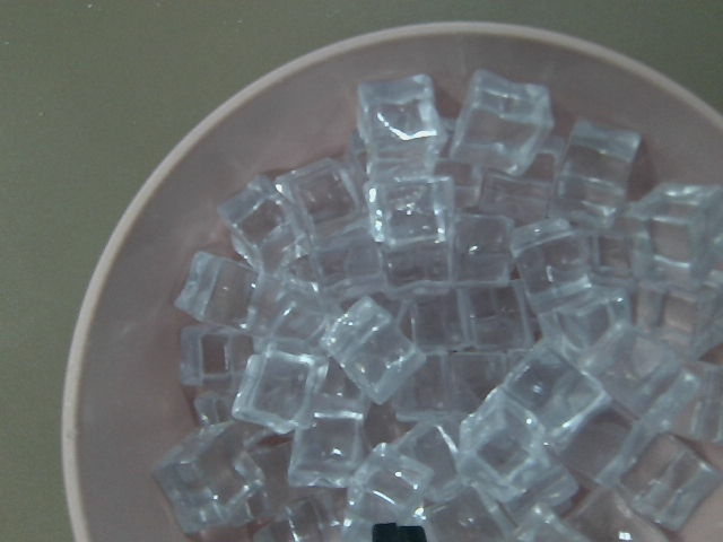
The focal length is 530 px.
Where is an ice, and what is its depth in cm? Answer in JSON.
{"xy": [505, 121], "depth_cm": 15.8}
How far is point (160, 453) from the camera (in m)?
0.15
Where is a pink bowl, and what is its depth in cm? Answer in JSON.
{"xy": [127, 411], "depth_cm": 14.3}
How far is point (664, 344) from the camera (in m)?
0.16
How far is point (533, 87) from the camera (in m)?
0.15
